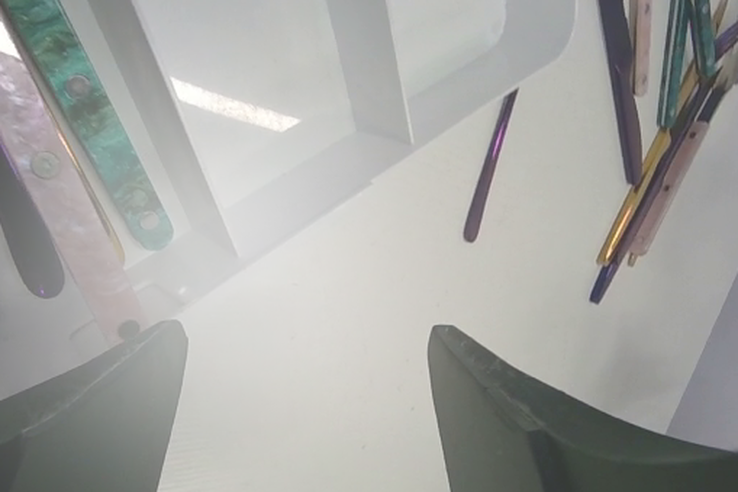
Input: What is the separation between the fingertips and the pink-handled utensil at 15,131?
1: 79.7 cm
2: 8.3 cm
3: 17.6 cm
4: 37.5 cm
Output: 2
